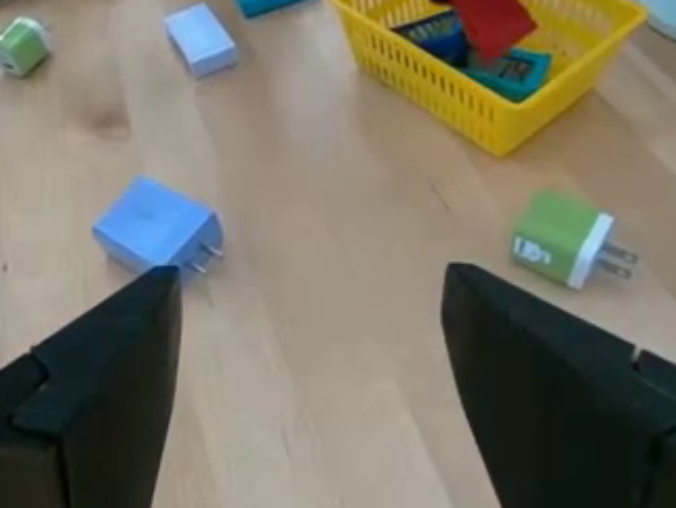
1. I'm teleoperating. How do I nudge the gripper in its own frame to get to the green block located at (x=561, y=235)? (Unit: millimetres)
right by 133 / down by 82 / forward by 198
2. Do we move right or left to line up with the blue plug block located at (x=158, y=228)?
left
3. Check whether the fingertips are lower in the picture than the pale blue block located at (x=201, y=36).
yes
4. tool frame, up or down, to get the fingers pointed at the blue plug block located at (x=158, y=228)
down
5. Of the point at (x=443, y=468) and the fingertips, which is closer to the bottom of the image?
the point at (x=443, y=468)
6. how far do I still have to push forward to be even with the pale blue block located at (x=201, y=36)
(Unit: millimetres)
403
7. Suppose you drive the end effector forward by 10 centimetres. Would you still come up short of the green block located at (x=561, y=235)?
yes
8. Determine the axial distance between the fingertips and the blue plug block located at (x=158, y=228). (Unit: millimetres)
242
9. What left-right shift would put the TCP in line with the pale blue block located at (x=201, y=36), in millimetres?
left by 52
